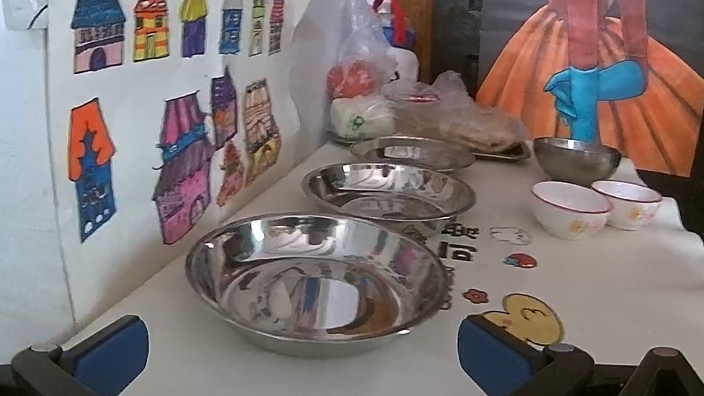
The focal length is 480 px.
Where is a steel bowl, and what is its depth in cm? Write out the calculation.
Location: (302, 284)
Endpoints: (188, 281), (446, 289)
Apparent span = sqrt((446 - 188)^2 + (289 - 281)^2) = 258 px
True span ≈ 15.3 cm
Distance = focal length * true span / apparent span = 480 * 15.3 / 258 = 28.5 cm
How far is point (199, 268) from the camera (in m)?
0.28
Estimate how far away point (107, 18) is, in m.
0.25
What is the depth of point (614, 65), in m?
0.90
